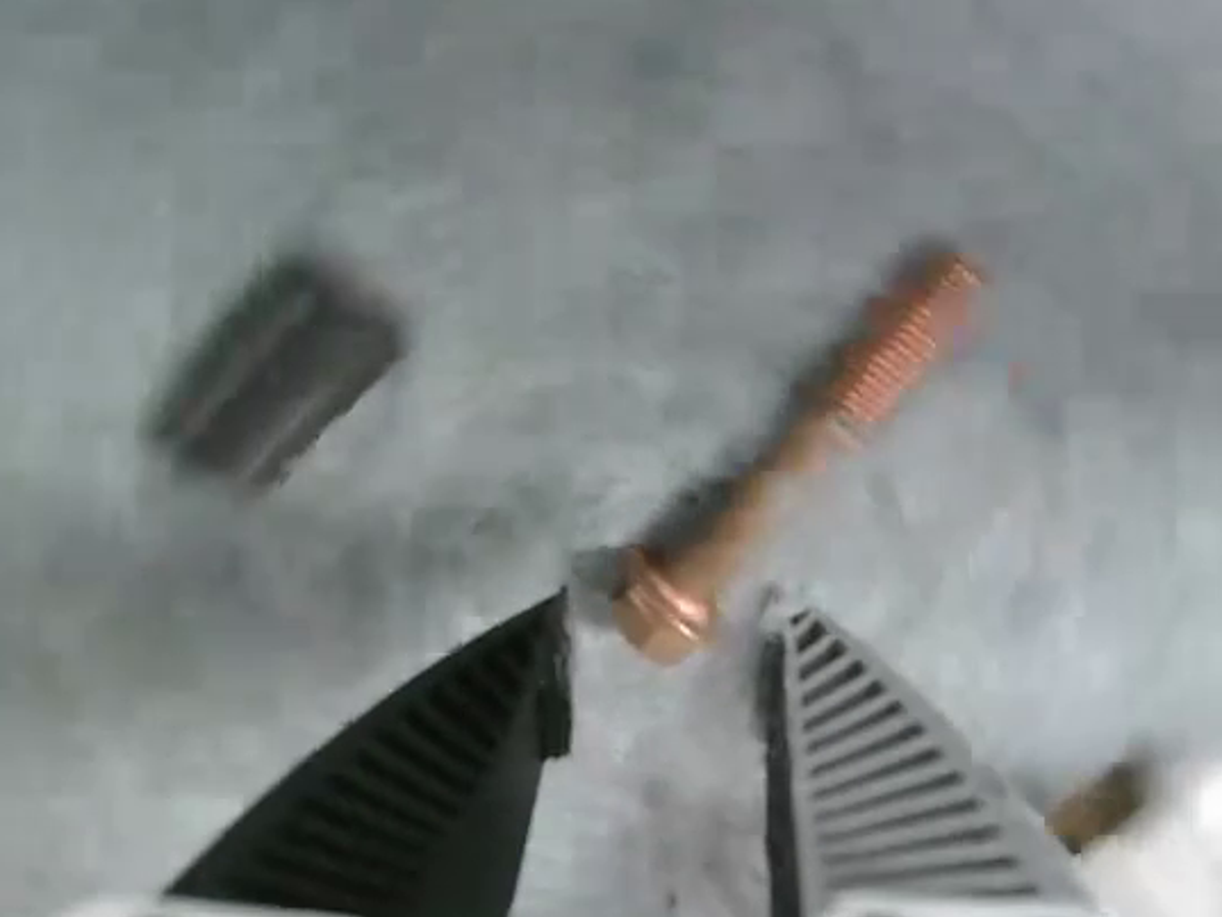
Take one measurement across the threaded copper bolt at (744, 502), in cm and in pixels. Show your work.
Actual size ≈ 7.6 cm
Edges: (631, 642), (949, 253)
Size in the image = √((949 - 631)² + (642 - 253)²) = 502 px
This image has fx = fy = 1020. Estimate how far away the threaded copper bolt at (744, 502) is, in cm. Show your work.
Depth = focal length × actual size / size in the image = 1020 × 7.6 / 502 = 15.4 cm
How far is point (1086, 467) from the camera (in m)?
0.164
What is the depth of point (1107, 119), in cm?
13.8
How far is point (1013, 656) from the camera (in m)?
0.182
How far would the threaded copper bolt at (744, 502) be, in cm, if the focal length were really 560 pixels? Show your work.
Depth = focal length × actual size / size in the image = 560 × 7.6 / 502 = 8.5 cm
